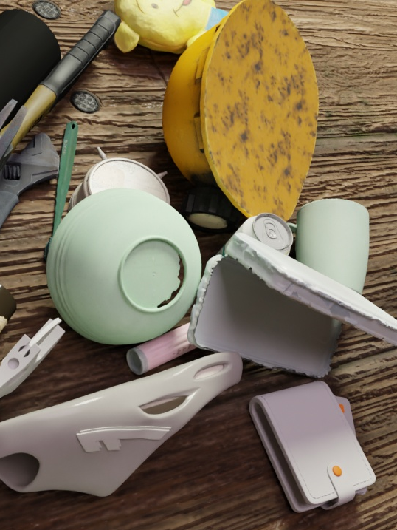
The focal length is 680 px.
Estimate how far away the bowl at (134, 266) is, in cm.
61.8
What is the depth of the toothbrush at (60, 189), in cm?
71.7
